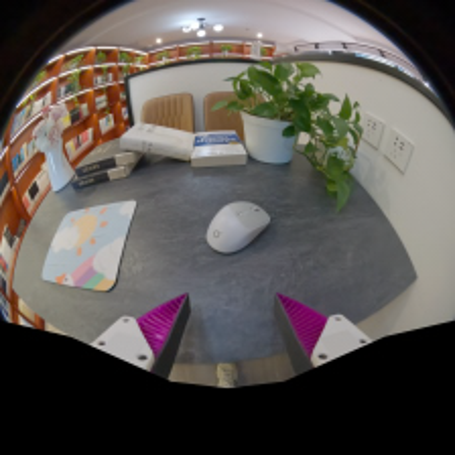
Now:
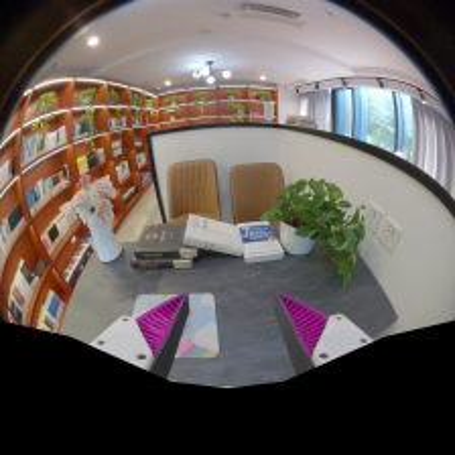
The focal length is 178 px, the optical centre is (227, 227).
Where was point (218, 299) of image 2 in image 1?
[140, 207]
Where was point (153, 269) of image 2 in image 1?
[90, 185]
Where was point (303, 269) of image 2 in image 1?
[275, 178]
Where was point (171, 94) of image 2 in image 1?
[162, 51]
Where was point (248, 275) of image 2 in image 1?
[192, 179]
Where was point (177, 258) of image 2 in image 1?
[113, 167]
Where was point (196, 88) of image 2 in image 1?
[188, 43]
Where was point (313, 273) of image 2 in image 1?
[290, 184]
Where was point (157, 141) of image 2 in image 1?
[134, 82]
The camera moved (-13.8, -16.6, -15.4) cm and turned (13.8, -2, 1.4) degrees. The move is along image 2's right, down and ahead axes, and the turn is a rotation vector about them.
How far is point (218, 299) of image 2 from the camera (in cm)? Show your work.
Match in image 1: (140, 207)
Lens distortion: too large to triangulate
Depth by eye ≈ 48.9 cm
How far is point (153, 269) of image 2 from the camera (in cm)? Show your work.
Match in image 1: (90, 185)
Lens distortion: too large to triangulate
Depth by eye ≈ 59.2 cm
